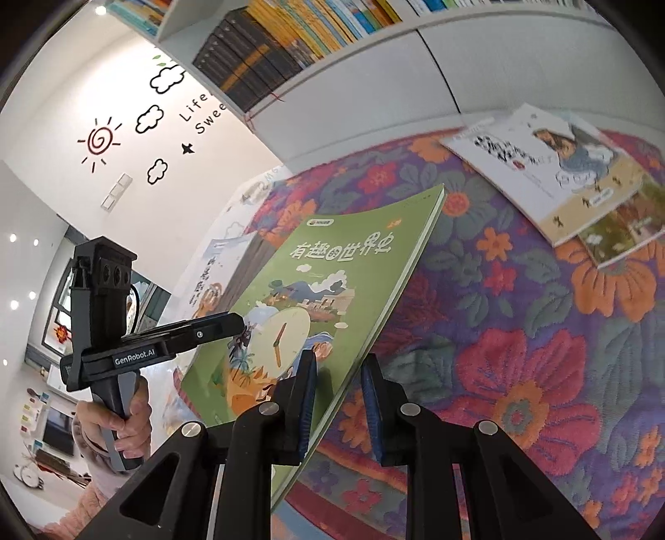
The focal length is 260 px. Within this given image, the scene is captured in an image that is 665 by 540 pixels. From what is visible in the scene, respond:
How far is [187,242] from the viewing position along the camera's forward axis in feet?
4.748

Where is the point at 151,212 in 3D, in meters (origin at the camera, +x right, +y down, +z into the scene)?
(-1.142, -0.514, 1.238)

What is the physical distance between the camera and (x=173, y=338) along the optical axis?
0.154 metres

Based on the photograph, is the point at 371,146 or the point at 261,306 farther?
the point at 371,146

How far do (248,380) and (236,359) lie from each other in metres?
0.028

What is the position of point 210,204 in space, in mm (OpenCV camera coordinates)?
(-838, -603, 1509)

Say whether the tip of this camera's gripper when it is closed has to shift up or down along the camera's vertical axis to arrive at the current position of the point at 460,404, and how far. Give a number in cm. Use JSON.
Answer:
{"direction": "down", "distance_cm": 3.7}

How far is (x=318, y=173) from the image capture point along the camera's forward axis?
0.444 metres

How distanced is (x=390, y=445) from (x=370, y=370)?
0.129ft

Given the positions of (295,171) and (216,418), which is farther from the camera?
(295,171)

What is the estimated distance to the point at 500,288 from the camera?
16.5 centimetres

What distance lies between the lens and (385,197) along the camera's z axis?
0.966 feet

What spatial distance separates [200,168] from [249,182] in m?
1.002

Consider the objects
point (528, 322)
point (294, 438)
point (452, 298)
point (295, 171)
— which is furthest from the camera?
point (295, 171)

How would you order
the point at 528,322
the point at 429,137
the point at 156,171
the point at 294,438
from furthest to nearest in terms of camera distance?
the point at 156,171
the point at 429,137
the point at 528,322
the point at 294,438

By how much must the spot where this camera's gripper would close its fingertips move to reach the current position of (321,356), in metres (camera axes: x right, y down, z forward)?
(-0.008, -0.004, 0.004)

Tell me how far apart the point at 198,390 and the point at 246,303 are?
0.295ft

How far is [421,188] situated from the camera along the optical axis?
26.6 cm

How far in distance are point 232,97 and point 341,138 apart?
0.320m

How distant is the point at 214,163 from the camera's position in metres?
1.466

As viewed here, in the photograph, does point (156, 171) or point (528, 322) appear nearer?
point (528, 322)

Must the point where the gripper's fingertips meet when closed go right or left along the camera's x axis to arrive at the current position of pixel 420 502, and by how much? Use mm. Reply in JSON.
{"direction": "right", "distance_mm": 18}

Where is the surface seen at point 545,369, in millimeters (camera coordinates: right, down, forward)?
(135, 48, 119)

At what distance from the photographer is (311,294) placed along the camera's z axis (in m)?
0.177

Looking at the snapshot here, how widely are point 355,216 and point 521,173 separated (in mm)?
177

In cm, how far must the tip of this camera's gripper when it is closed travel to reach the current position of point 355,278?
5.6

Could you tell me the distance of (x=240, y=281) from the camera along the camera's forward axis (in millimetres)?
325
